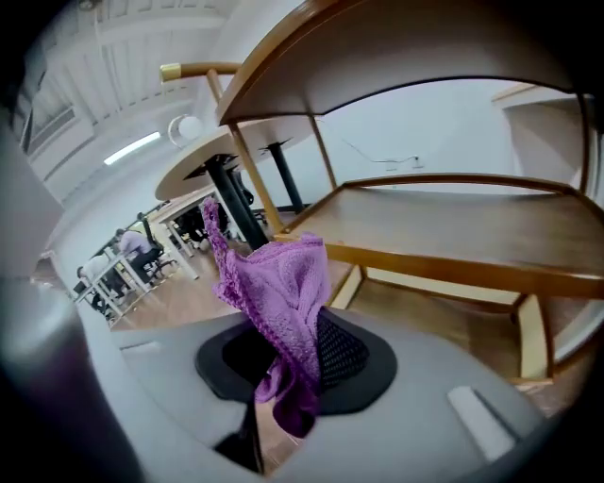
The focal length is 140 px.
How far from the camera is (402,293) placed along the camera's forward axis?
0.426m

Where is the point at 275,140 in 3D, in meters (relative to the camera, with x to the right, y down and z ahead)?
(-0.136, -0.499, 0.630)

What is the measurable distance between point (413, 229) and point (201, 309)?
1.270 m

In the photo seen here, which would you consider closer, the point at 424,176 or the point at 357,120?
the point at 424,176

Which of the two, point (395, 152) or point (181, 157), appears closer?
point (181, 157)

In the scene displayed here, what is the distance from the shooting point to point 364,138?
0.865 meters

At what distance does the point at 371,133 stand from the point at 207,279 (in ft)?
6.216

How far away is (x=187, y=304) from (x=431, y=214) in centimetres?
155.9

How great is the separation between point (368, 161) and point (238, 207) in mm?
981

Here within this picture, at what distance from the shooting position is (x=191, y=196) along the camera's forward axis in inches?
44.01

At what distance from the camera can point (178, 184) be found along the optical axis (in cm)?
51.7

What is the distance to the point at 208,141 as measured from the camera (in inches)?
12.24

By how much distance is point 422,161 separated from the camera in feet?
2.291

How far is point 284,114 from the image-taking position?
0.741ft

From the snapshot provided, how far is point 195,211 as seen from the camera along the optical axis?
80.41 inches

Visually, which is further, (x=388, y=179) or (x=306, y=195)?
(x=306, y=195)

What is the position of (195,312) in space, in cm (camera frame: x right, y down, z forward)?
(-80.0, 56.1, 85.4)
